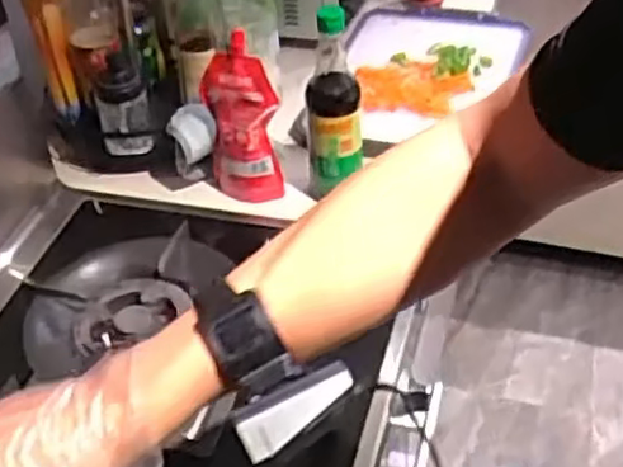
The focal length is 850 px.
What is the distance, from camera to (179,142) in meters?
1.069

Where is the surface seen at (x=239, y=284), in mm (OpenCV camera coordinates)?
(-40, 28, 463)

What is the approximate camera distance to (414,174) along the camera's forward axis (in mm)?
454

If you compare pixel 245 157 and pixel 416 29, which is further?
pixel 416 29

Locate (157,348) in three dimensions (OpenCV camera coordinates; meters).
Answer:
(-0.084, 0.063, 0.462)

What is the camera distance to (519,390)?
189.0cm

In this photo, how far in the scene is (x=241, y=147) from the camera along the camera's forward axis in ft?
3.421

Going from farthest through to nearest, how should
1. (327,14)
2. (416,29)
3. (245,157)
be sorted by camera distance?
(416,29), (245,157), (327,14)

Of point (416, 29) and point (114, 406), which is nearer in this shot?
point (114, 406)

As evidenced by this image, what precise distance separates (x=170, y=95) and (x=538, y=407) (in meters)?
1.065

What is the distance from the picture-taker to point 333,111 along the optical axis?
3.258ft

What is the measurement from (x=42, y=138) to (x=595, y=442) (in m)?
1.232

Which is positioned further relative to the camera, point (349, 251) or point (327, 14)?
point (327, 14)

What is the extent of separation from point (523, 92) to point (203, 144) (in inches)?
27.92

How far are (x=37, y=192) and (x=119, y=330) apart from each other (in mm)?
353

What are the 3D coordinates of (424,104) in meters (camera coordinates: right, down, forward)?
(0.159, -0.181, 1.205)

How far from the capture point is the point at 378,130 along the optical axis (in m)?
1.180

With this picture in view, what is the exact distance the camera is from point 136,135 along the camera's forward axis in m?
1.118

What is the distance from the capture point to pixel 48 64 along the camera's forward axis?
42.80 inches

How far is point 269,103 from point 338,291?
23.66 inches

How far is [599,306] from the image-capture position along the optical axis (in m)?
2.076

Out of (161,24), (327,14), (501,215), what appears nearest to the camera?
(501,215)

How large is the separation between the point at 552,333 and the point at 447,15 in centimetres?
94.7
